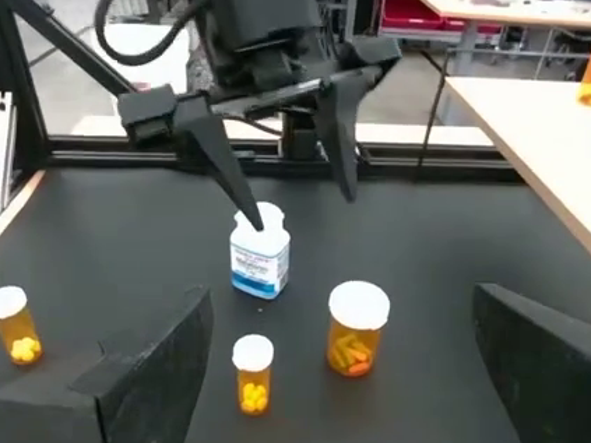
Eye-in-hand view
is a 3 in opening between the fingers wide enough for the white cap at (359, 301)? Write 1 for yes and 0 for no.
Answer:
1
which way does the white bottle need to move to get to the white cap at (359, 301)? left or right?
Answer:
right
